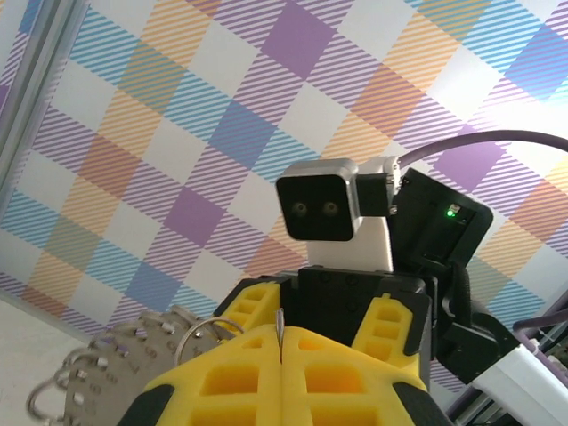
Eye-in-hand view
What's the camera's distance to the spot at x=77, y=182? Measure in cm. I'd estimate 62.9 cm.
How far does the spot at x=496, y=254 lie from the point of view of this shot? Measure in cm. 65.4 cm.
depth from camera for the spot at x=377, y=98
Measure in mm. Looks like 579 mm.
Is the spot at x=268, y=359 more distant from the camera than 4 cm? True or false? true
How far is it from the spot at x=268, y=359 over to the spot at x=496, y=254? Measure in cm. Best guess: 70.9 cm.
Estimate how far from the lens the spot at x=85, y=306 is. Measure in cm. It's roughly 70.0 cm from the lens.
